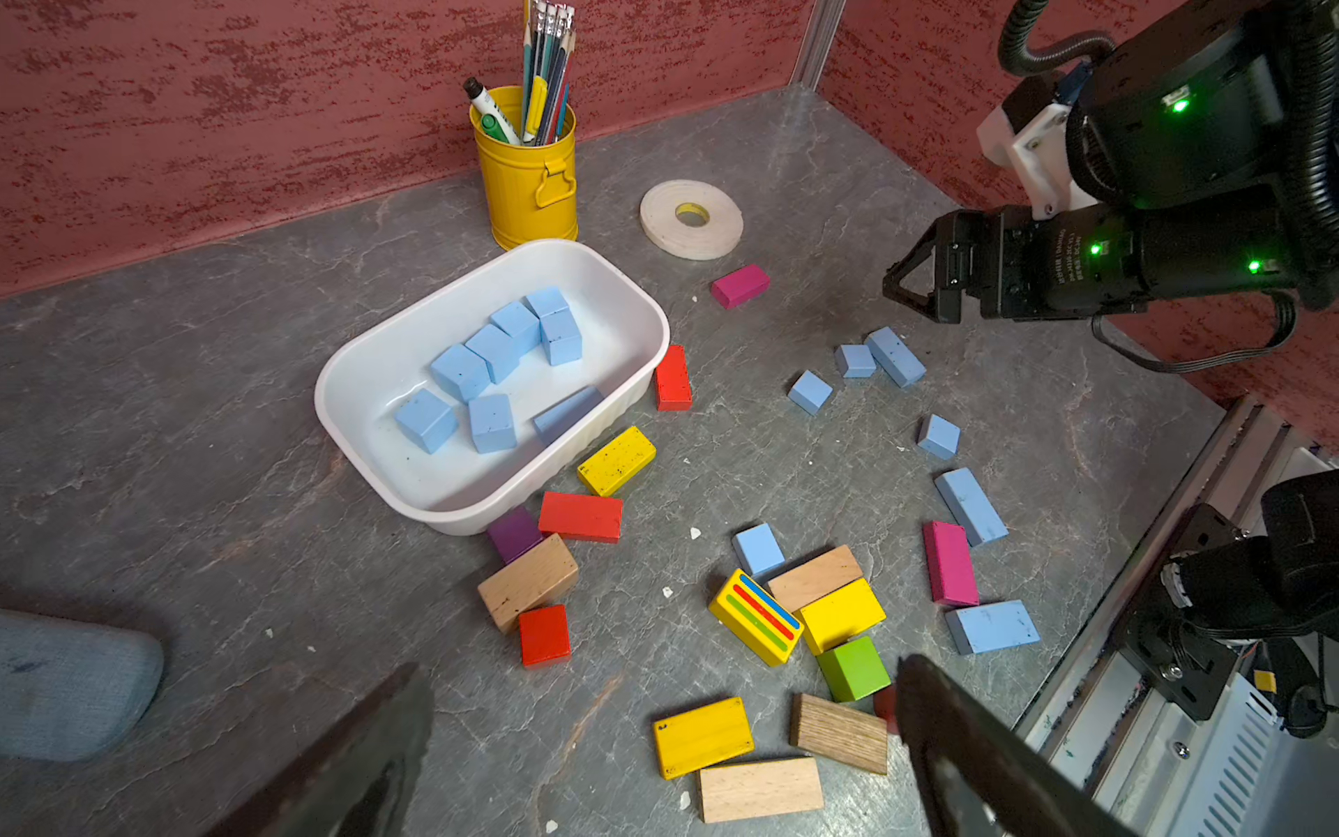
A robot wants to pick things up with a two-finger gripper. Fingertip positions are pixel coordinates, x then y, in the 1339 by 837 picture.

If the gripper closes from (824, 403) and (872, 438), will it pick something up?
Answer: No

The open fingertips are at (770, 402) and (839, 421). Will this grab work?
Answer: No

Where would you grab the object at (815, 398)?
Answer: [[786, 379], [831, 414]]

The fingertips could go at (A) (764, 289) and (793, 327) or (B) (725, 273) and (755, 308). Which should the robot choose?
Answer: B

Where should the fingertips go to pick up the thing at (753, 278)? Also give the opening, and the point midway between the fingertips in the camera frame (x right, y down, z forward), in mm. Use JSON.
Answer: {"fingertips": [[728, 272], [757, 306]], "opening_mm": 53, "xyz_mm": [86, -128, 514]}

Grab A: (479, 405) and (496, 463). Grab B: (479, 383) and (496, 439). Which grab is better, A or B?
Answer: A

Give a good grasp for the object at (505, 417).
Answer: [[462, 439], [528, 425]]

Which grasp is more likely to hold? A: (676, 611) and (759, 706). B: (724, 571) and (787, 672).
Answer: B

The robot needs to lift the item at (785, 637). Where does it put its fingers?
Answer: [[721, 661], [780, 589]]

